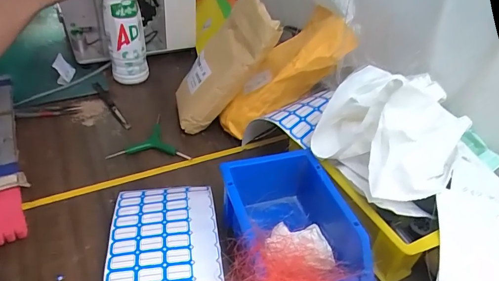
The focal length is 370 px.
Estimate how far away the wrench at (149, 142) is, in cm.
59.7
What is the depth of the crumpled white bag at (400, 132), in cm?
43.7
